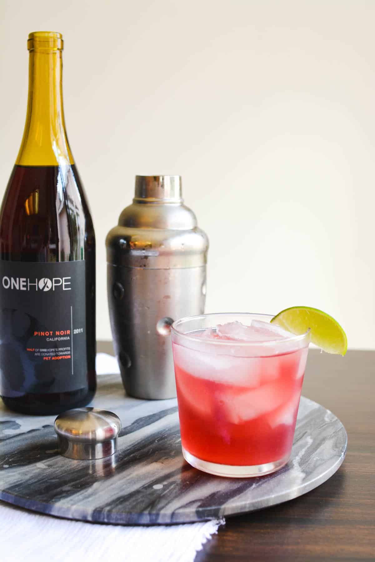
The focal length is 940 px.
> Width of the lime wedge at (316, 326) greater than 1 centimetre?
yes
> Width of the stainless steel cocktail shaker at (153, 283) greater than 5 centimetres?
yes
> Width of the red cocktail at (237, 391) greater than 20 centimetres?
no
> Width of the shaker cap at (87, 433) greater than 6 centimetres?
no
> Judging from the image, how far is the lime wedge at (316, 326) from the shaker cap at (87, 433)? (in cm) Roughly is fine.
17 centimetres
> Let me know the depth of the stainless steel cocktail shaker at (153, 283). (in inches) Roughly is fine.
29 inches
